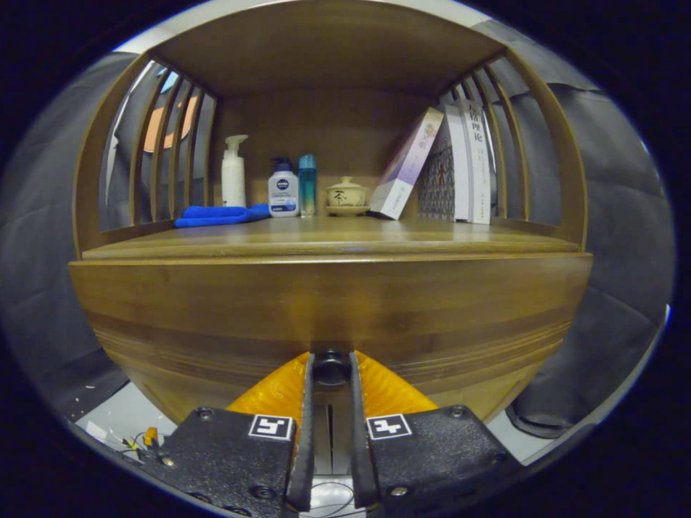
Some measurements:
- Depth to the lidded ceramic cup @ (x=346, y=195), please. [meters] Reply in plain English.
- The camera sees the lidded ceramic cup @ (x=346, y=195) at a depth of 0.398 meters.
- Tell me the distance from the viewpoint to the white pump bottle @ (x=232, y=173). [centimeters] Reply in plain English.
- The white pump bottle @ (x=232, y=173) has a depth from the camera of 36.6 centimeters.
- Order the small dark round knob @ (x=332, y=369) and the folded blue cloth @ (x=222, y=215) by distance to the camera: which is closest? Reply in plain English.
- Looking at the small dark round knob @ (x=332, y=369) and the folded blue cloth @ (x=222, y=215), what sits nearer the lens is the small dark round knob.
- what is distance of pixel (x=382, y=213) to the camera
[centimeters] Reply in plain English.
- The camera is separated from pixel (x=382, y=213) by 33.8 centimeters.
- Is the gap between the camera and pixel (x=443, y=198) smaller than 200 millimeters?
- No.
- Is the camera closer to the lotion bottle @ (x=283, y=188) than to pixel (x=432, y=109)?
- No.
